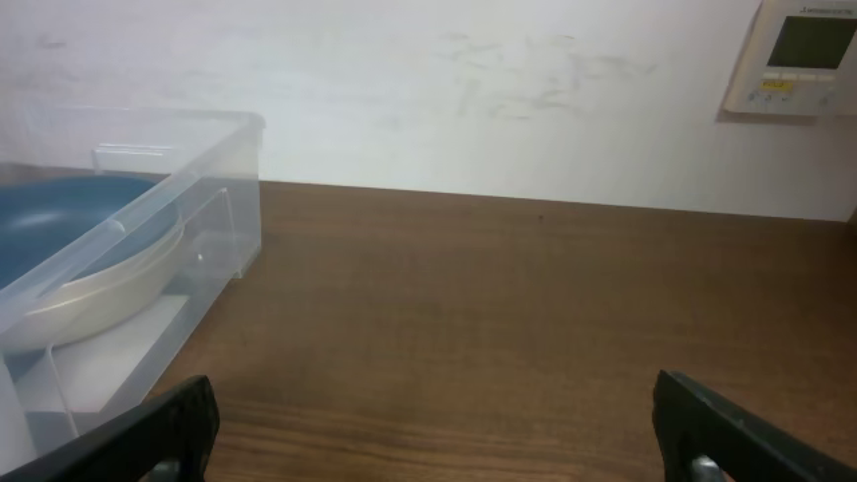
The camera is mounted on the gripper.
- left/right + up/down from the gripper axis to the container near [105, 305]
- It's 22.5 centimetres to the left and 9.6 centimetres down in the gripper's frame.
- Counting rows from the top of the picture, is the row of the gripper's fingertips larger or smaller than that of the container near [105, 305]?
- The row number is larger for the gripper's fingertips.
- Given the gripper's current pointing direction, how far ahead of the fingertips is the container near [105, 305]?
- Approx. 18.1 centimetres.
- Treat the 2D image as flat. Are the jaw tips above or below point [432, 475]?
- In the 2D image, the jaw tips are above point [432, 475].
